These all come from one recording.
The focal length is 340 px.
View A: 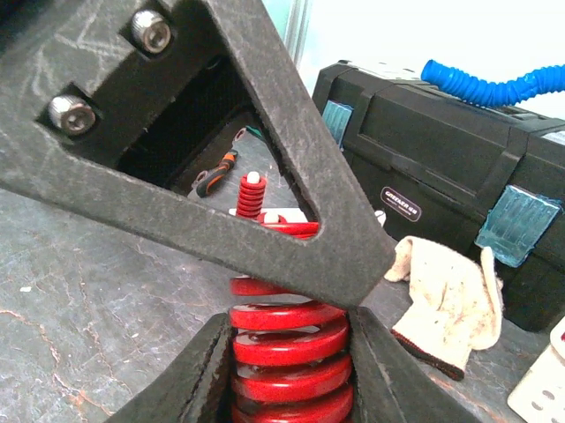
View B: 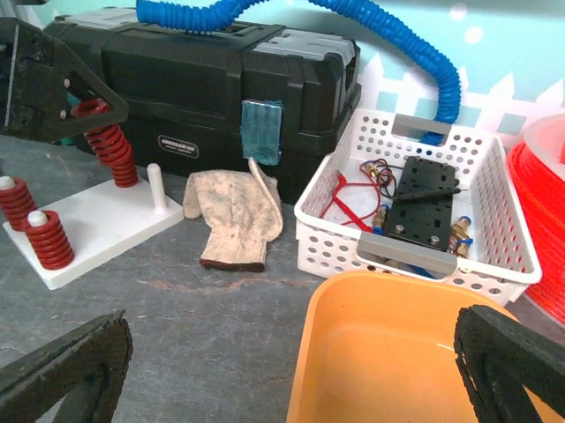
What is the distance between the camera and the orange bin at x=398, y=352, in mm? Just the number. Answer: 292
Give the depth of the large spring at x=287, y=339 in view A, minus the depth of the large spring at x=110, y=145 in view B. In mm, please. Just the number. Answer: -210
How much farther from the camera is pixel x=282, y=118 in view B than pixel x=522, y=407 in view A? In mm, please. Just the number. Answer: 94
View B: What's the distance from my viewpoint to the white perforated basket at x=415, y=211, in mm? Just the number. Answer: 403
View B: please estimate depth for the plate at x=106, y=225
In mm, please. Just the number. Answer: 383
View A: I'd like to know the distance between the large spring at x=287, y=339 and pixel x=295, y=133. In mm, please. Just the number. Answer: 47
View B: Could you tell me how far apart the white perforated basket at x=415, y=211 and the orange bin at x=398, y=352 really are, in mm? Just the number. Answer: 174
